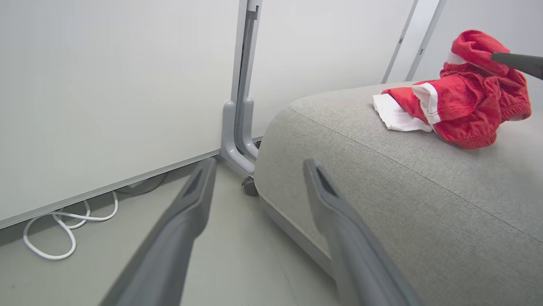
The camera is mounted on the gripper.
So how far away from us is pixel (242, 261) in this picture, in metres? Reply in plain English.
The depth of pixel (242, 261) is 0.532 m.
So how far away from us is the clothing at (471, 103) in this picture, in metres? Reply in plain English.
The depth of the clothing at (471, 103) is 0.328 m.
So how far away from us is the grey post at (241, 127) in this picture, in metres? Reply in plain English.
The depth of the grey post at (241, 127) is 0.779 m.
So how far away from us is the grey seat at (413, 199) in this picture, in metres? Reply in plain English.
The depth of the grey seat at (413, 199) is 0.313 m.
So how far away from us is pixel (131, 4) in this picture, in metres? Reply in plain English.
The depth of pixel (131, 4) is 0.410 m.
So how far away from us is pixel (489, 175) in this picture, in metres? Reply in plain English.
The depth of pixel (489, 175) is 0.303 m.
